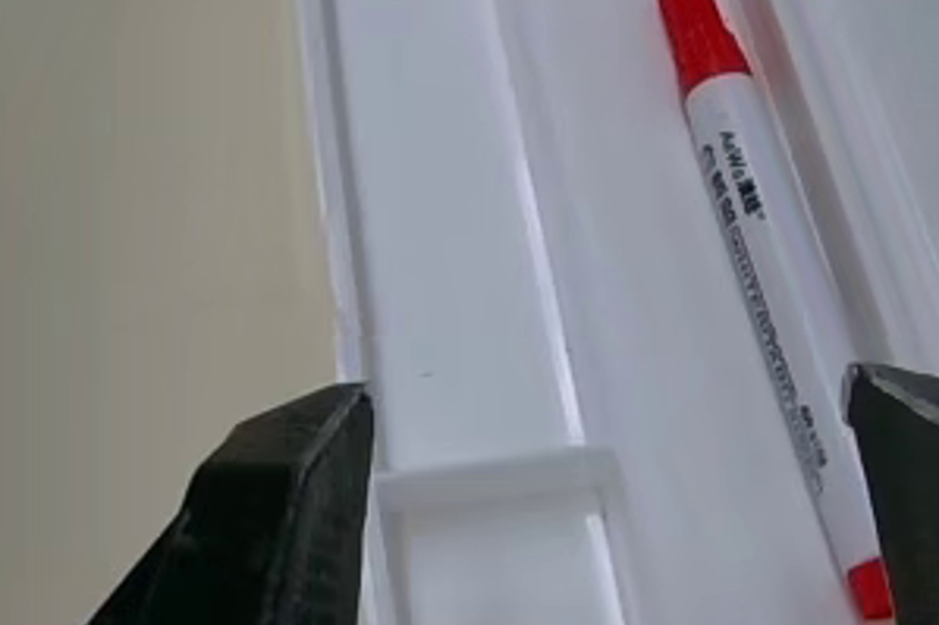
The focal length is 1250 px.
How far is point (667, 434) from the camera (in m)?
0.202
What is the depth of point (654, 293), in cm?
21.4
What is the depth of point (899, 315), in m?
0.203
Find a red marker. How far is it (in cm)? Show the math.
Location: (752, 193)
Endpoints: (746, 298), (823, 272)
Span in pixels = √((823 - 746)² + (298 - 272)²) = 81 px
Physical span ≈ 1.4 cm
Distance from the camera = focal length · physical span / span in pixels = 1250 · 1.4 / 81 = 21.6 cm
